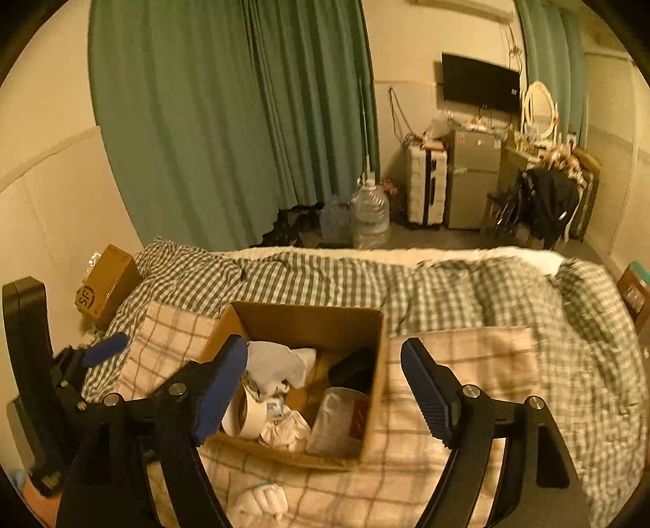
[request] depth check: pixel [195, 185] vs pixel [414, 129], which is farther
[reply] pixel [414, 129]
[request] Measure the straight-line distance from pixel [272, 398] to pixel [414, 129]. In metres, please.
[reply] 2.13
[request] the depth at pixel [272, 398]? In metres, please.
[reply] 0.29
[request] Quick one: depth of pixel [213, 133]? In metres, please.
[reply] 1.25
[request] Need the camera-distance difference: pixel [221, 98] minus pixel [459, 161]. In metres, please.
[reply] -0.22
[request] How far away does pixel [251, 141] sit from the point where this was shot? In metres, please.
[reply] 1.71
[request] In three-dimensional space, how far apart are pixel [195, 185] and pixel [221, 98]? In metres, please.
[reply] 0.67
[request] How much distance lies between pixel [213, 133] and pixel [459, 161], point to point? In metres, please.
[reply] 1.65
